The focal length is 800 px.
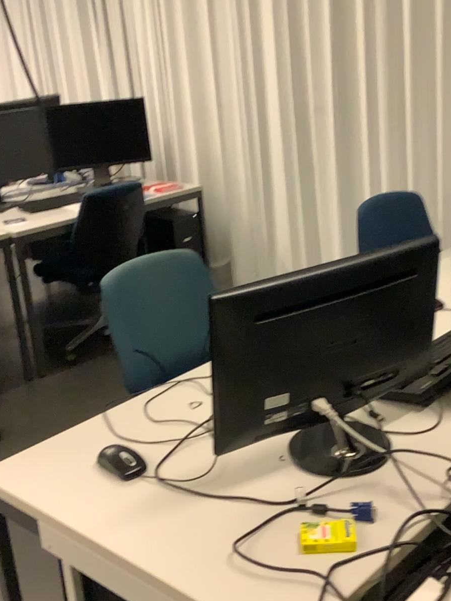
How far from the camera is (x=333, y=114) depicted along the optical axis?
13.0ft

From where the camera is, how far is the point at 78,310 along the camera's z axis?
4.48m

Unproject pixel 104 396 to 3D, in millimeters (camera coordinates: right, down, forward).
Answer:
(-526, 420, 3562)

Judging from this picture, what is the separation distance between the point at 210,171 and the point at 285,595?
12.3 feet

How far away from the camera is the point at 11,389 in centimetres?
386

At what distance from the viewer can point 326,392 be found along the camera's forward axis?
57.5 inches

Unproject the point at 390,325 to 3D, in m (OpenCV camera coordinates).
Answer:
(0.31, 0.05, 1.49)

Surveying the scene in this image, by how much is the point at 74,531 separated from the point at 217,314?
0.44m

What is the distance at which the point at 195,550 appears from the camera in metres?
1.28

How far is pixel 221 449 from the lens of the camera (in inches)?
56.0

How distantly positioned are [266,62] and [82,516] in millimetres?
3253

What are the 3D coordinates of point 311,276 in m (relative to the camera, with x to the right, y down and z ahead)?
(0.15, -0.04, 1.39)

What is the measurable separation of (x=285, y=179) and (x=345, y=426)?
294 cm

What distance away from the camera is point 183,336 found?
230 cm

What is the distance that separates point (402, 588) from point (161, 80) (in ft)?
13.2

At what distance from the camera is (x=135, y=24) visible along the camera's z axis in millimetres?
4820

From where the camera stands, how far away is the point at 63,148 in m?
4.49
